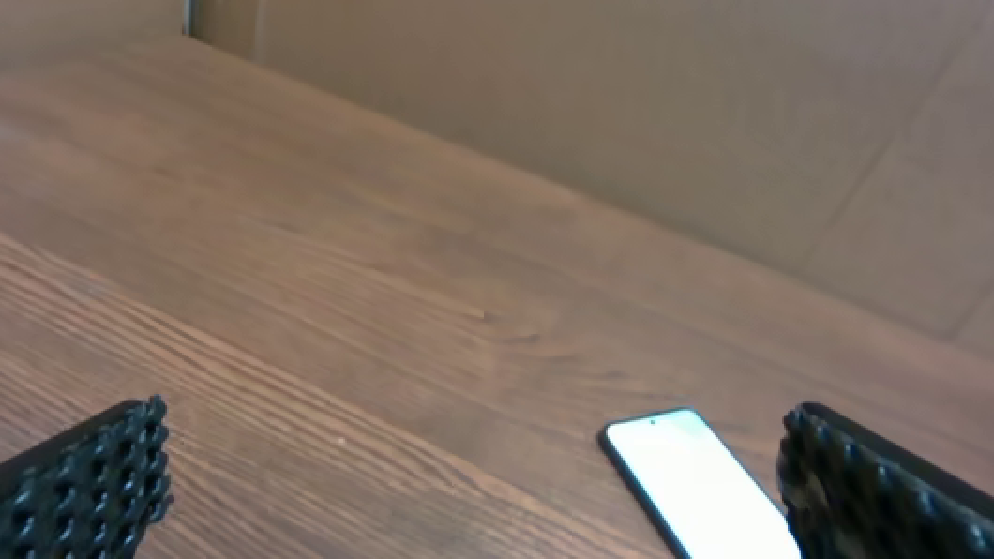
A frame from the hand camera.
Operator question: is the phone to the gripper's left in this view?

No

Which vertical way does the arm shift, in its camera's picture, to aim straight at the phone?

down

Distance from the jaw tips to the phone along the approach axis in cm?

13.8

